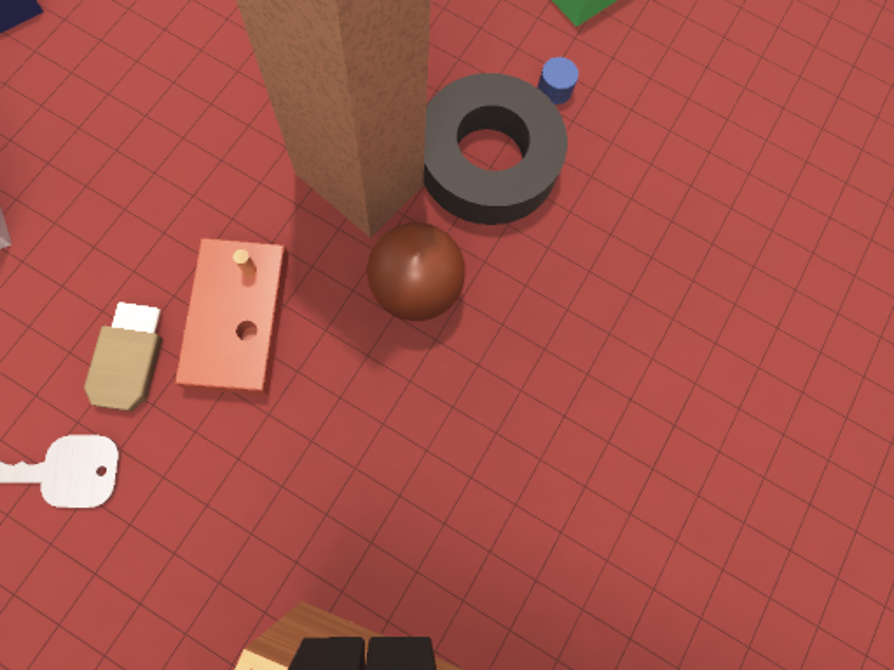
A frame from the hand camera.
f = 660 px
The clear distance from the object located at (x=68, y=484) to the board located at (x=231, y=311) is 3.3 centimeters.
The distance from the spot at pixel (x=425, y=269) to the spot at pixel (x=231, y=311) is 8.3 centimeters.
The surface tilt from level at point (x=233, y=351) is 0°.
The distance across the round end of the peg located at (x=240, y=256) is 0.6 centimeters.
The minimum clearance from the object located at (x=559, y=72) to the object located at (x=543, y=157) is 1.0 centimeters.
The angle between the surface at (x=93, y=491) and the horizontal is 0°.
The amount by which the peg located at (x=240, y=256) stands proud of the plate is 1.4 centimeters.
